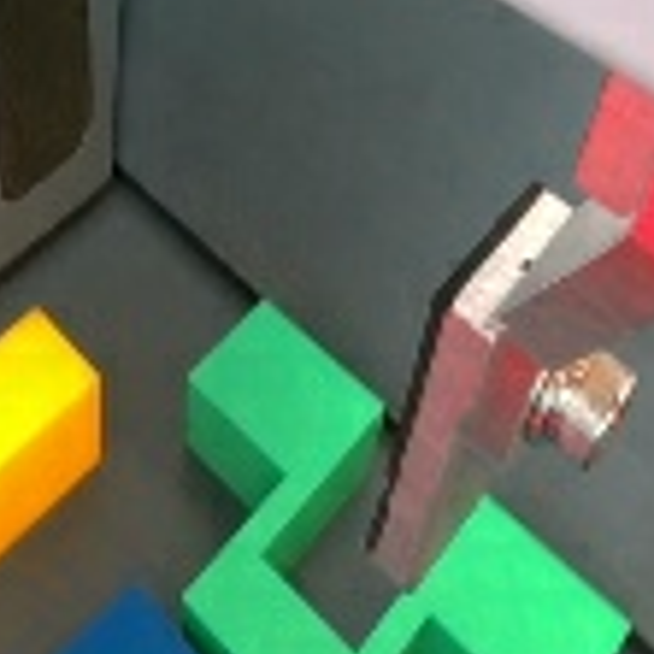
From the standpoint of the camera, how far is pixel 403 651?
11.83 inches

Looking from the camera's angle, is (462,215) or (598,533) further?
(462,215)

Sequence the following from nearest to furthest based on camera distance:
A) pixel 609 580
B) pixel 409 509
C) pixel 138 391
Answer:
pixel 409 509 → pixel 609 580 → pixel 138 391

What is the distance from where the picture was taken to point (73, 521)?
33.8cm

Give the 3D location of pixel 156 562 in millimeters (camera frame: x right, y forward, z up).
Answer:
(-63, 334, -65)

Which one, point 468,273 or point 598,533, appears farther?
point 598,533

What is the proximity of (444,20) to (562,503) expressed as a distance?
14.8cm

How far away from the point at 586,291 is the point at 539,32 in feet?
0.933

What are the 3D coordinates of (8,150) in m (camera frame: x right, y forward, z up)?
(-0.060, 0.171, 0.025)

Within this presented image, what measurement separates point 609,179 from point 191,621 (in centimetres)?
22.1

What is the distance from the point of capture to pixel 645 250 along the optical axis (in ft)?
0.337

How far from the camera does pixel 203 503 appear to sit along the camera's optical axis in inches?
13.86

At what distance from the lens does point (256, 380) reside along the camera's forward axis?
0.350m

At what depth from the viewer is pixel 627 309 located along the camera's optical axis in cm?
10.6

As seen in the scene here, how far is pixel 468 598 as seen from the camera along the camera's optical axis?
12.29 inches

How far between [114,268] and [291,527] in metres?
0.144

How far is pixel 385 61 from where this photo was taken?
39.9 cm

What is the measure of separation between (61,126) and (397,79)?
0.234m

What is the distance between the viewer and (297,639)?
29.3 cm

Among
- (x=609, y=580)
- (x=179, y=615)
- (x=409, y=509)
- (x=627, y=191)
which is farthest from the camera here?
(x=609, y=580)

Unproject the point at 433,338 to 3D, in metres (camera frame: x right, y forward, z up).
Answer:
(0.013, 0.121, -0.001)

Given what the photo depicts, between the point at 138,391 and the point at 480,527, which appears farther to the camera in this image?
the point at 138,391

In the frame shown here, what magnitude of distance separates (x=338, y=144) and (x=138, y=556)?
6.13 inches
